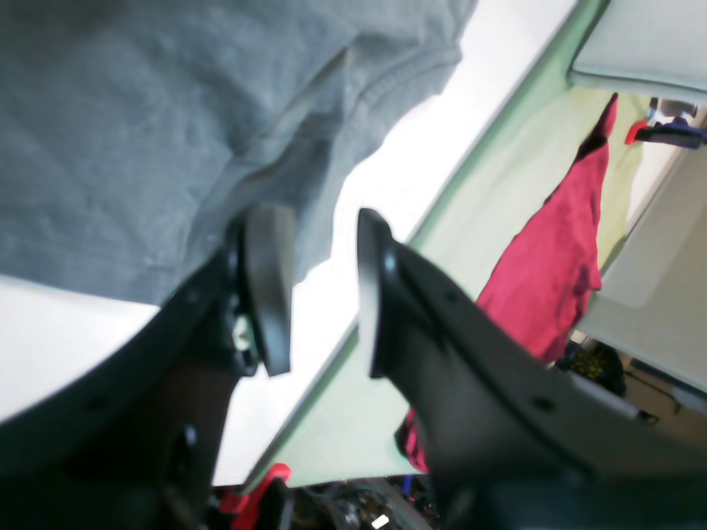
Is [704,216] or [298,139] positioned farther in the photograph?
[704,216]

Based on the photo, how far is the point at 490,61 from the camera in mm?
302

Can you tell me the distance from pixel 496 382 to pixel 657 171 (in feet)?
3.871

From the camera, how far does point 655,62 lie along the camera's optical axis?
13.95 inches

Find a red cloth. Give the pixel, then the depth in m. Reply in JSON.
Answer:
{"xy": [558, 243], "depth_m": 0.598}

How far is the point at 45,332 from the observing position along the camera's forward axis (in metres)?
0.149

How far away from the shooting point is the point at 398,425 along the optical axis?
0.471 metres

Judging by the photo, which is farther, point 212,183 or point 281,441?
point 281,441

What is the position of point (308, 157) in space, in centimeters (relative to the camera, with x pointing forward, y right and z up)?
(19.9, -2.3, 5.3)

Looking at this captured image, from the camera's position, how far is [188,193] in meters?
0.165

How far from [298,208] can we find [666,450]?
0.572ft

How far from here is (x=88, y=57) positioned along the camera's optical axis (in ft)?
0.396

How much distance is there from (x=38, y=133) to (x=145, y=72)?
40mm

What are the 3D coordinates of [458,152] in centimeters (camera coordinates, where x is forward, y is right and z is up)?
(32.3, 8.1, 8.8)

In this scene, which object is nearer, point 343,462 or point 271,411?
point 271,411

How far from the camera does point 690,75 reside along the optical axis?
0.340m

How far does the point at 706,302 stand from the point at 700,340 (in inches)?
3.78

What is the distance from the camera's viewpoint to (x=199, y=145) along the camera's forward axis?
0.160 metres
